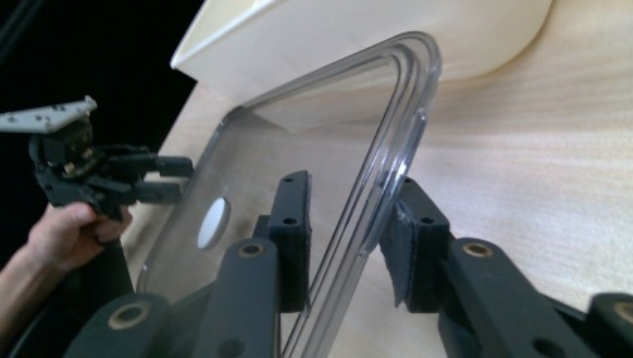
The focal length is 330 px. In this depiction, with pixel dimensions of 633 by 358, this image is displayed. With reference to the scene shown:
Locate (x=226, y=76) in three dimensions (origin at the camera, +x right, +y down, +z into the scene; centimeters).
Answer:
(-7.1, -8.0, 25.5)

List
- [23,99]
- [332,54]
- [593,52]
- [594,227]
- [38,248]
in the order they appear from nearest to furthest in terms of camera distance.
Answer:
[594,227] < [593,52] < [332,54] < [38,248] < [23,99]

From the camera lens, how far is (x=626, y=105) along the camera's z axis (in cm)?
9.5

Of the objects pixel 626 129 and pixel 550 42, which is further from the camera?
pixel 550 42

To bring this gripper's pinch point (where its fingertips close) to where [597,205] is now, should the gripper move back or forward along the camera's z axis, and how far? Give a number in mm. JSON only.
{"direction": "back", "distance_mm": 23}

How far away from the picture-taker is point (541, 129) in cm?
11.0

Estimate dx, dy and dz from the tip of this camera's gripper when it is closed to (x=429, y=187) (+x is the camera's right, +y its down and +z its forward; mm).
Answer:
(37, -3, 20)

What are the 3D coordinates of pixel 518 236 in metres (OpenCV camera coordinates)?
(0.063, 0.018, 0.101)

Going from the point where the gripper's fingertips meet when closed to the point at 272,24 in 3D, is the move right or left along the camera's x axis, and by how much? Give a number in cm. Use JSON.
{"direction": "left", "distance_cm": 3.0}

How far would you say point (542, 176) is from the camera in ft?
0.34

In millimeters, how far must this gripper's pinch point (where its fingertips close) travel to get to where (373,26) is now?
65

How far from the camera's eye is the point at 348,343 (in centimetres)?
12.7

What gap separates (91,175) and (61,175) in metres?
0.02

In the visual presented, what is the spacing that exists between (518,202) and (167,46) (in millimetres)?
1321

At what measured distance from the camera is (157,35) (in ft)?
3.79

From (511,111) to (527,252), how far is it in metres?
0.05

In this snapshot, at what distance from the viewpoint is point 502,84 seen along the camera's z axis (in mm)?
128

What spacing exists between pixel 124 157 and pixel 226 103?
12.9 cm

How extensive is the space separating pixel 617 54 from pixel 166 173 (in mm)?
354

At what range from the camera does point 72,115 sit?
31.1cm

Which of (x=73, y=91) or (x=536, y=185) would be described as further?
(x=73, y=91)

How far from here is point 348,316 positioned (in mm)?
132

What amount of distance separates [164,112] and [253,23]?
1182 mm

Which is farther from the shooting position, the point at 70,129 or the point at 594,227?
the point at 70,129

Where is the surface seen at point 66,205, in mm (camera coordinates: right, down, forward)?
(-230, 24, 296)

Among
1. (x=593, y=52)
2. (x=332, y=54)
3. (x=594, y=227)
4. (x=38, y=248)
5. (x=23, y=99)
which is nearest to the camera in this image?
(x=594, y=227)

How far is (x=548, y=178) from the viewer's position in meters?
0.10
